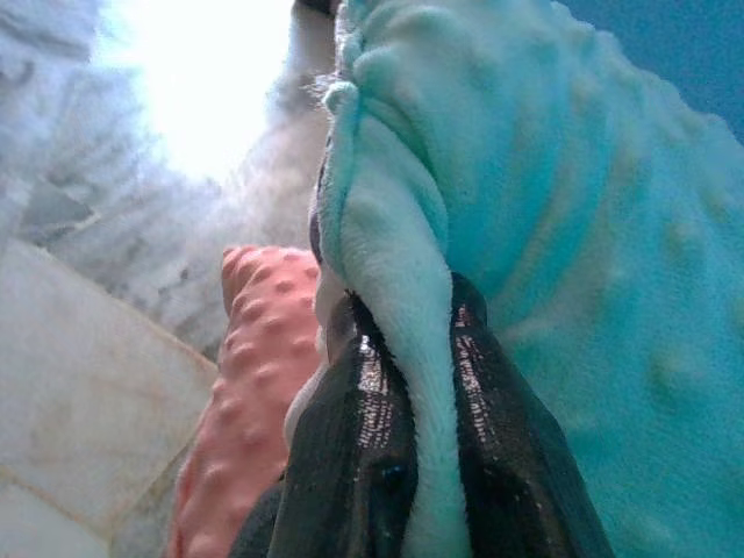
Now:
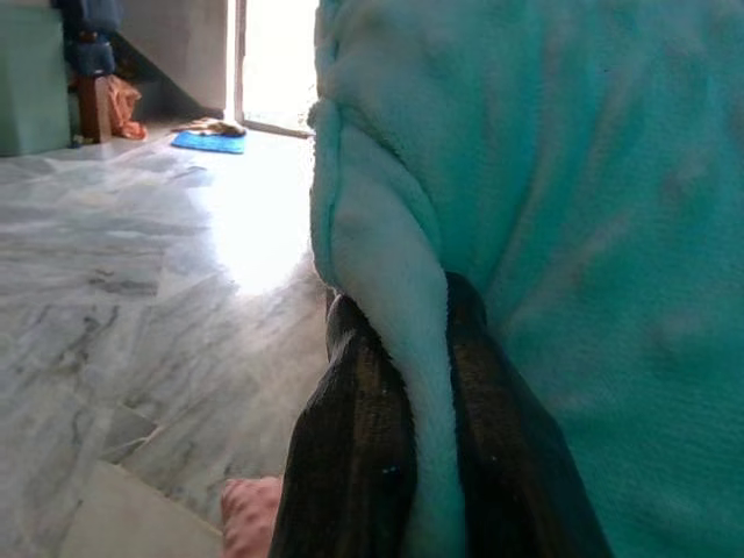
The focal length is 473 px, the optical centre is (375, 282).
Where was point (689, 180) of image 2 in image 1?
moved
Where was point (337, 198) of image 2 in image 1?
moved
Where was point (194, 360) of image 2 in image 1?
[141, 148]
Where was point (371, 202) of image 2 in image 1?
moved
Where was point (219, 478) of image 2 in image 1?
[173, 281]
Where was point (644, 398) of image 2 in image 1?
moved
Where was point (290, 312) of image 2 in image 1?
[260, 118]
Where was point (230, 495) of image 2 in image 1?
[240, 261]
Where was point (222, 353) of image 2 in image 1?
[177, 147]
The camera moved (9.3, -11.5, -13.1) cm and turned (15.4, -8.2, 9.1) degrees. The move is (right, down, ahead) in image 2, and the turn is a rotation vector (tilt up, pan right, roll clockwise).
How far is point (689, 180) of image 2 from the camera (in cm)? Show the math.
Match in image 1: it moved, so can't triangulate
Estimated depth ≈ 8.8 cm
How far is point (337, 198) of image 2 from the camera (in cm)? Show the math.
Match in image 1: it moved, so can't triangulate
Estimated depth ≈ 8.5 cm
